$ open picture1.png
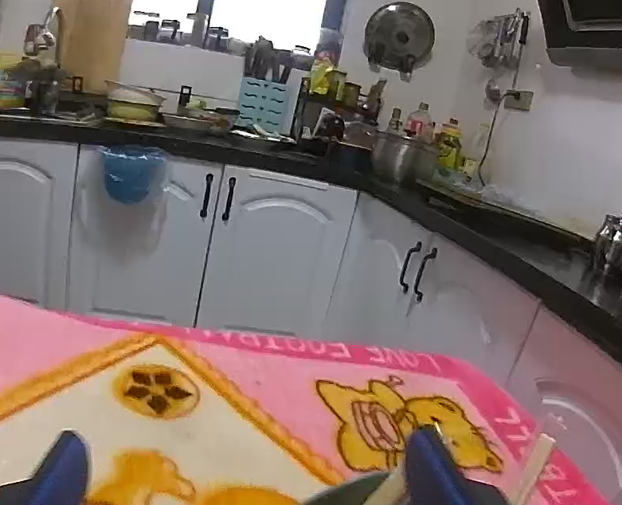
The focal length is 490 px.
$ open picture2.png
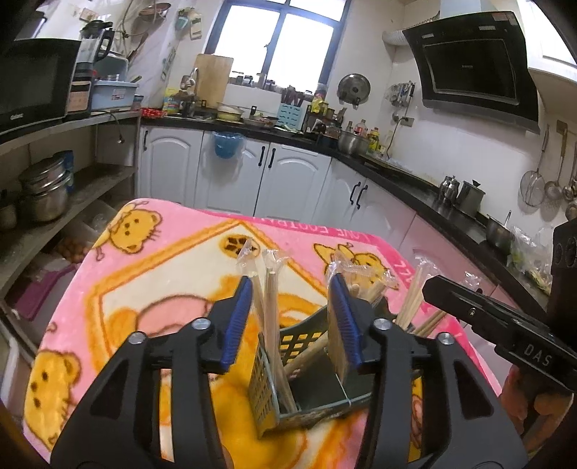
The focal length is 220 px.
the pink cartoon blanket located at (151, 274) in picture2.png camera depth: 32 centimeters.
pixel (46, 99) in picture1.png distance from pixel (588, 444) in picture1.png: 172 centimeters.
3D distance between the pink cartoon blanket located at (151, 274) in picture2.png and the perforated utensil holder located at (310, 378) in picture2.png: 30 centimeters.
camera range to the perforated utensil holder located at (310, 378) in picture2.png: 19 centimeters.
